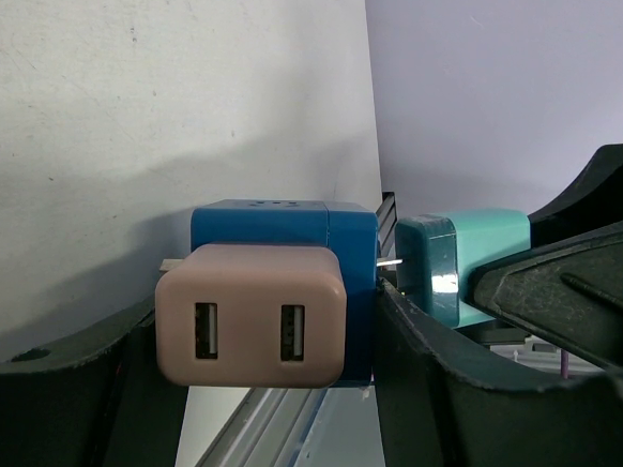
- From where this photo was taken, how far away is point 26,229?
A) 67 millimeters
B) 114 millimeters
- B)
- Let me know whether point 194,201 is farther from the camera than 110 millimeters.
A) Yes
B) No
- A)
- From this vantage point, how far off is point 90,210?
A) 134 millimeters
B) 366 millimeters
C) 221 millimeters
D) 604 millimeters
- A)
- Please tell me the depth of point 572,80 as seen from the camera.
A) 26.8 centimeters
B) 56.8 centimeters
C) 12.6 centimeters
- B)
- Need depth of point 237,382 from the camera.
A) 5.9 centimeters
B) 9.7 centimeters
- B)
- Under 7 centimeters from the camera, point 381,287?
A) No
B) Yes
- A)
